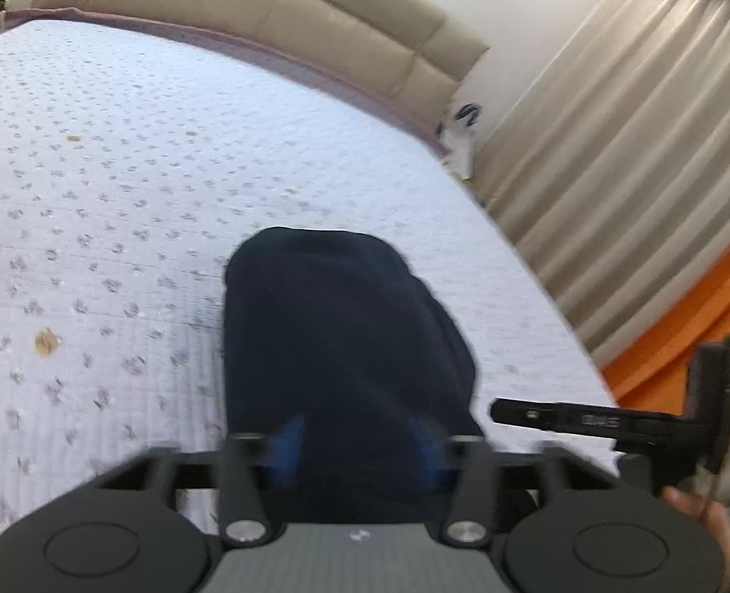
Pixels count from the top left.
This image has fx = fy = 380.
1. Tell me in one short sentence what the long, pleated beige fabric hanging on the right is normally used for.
It is a curtain, normally used to cover a window and block light.
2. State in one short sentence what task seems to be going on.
A gripper seems to be handling or folding a dark piece of cloth on a bed.
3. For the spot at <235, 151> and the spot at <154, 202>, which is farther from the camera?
the spot at <235, 151>
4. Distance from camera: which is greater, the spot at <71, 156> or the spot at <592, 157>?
the spot at <592, 157>
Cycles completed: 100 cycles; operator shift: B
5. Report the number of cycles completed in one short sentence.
100 cycles have been completed.
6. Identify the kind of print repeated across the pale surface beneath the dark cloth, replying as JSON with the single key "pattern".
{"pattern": "small floral"}
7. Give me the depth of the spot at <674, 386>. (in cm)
107.5 centimeters
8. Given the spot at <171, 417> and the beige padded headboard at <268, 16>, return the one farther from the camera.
the beige padded headboard at <268, 16>
